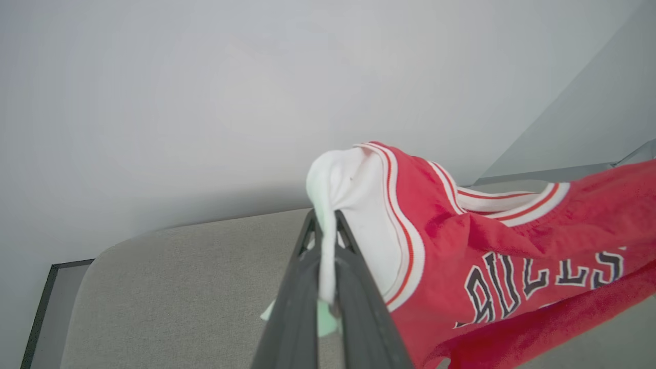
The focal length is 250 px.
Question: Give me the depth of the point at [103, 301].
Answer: It's roughly 15 inches from the lens.

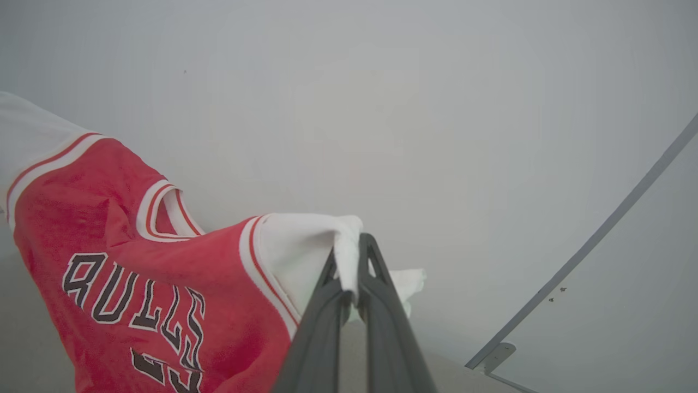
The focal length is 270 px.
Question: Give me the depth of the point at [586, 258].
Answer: It's roughly 19 inches from the lens.

